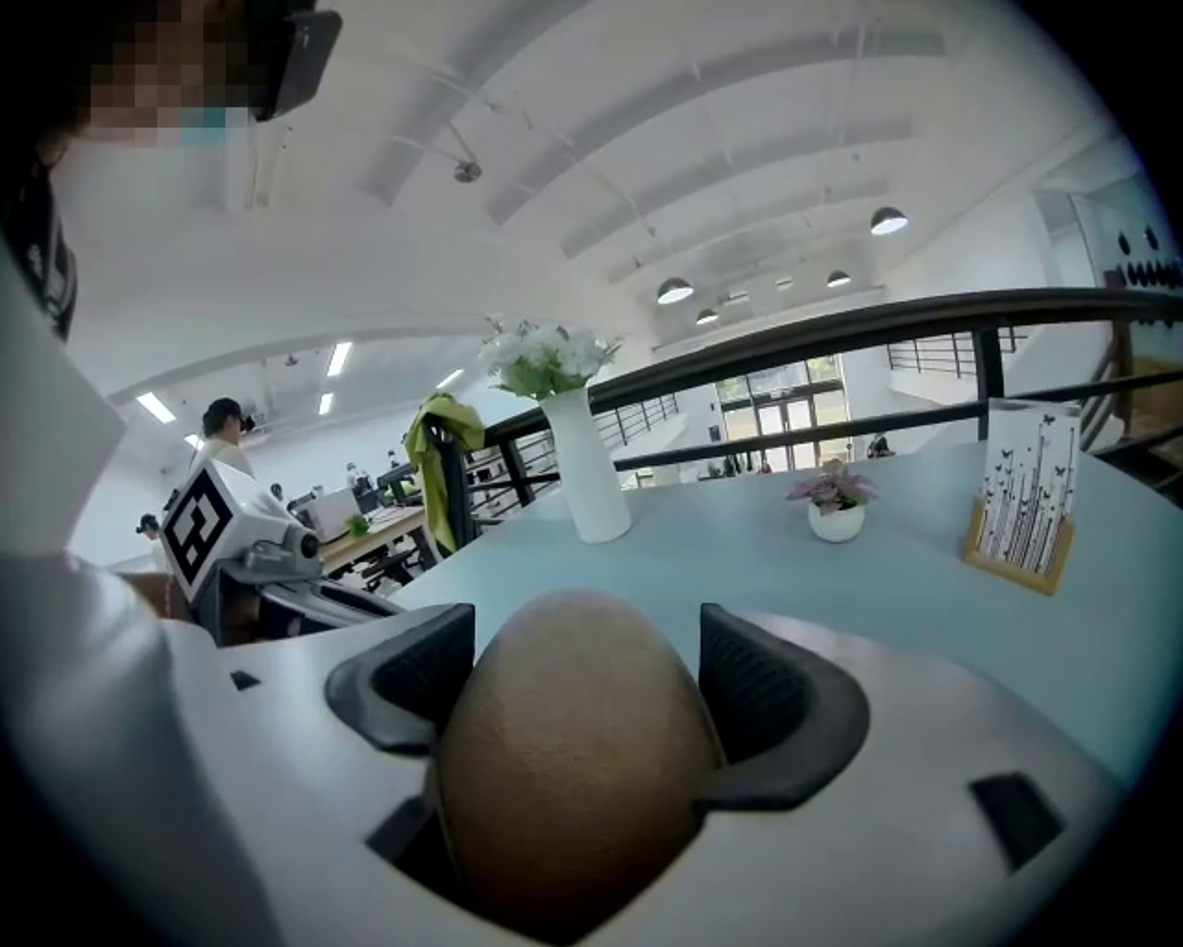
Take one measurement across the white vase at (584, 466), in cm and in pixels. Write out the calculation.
Physical span ~ 7.9 cm
Edges: (560, 475), (609, 458)
Span in pixels = sqrt((609 - 560)**2 + (475 - 458)**2) = 52 px
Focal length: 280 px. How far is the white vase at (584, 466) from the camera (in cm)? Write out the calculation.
Distance from the camera = focal length * physical span / span in pixels = 280 * 7.9 / 52 = 42.5 cm
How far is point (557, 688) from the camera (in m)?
0.076
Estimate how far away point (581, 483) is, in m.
0.421
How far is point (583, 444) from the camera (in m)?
0.412
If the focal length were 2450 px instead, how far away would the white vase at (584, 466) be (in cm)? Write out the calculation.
Distance from the camera = focal length * physical span / span in pixels = 2450 * 7.9 / 52 = 372.2 cm
